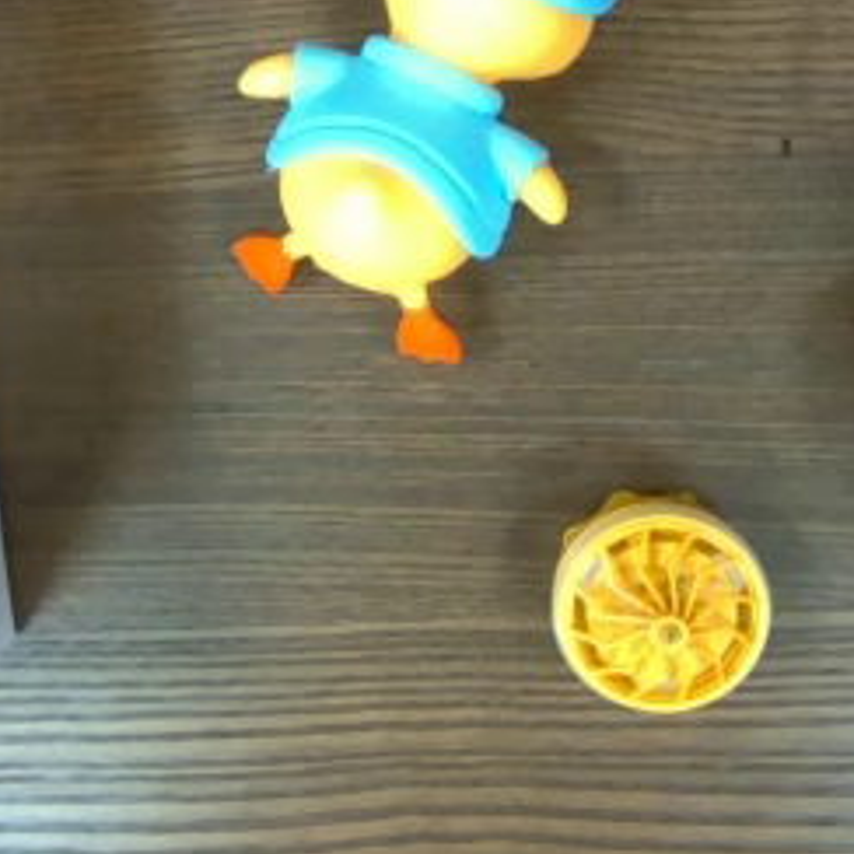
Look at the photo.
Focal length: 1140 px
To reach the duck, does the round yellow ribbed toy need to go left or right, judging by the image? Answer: left
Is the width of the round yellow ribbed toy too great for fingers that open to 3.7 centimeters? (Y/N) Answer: Y
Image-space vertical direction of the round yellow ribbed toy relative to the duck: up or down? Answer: down
